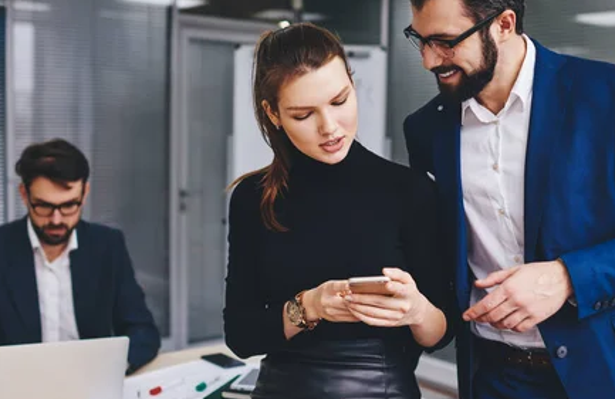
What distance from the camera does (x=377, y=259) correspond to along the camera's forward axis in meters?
1.57

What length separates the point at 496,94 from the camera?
1.74 m

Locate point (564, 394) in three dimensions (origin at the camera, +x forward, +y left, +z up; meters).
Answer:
(1.61, -0.55, -0.42)

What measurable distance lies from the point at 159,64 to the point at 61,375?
3992 mm

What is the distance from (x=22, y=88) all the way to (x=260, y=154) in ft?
5.64

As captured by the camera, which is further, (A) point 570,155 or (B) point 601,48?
(B) point 601,48

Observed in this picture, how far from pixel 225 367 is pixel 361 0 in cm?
388

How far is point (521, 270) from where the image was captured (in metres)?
1.48

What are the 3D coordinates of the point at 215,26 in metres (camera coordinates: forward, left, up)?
(5.97, 0.75, 1.40)

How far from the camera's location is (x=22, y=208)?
16.5 ft

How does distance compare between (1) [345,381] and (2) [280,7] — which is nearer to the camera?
(1) [345,381]

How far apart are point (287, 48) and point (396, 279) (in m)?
0.52

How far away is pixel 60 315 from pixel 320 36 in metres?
1.86

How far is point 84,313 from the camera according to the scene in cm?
285

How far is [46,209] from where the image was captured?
269 cm

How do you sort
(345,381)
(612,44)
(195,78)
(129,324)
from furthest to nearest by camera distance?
(195,78) → (612,44) → (129,324) → (345,381)

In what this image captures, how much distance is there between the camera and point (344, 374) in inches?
59.7

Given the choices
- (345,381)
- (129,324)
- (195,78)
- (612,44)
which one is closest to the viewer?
(345,381)

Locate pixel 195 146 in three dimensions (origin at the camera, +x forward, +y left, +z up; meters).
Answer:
(6.03, 0.92, 0.43)

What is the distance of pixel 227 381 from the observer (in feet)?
7.54

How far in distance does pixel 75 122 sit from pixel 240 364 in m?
3.29

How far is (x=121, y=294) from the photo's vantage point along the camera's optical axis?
9.54 ft

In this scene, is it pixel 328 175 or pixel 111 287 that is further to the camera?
pixel 111 287
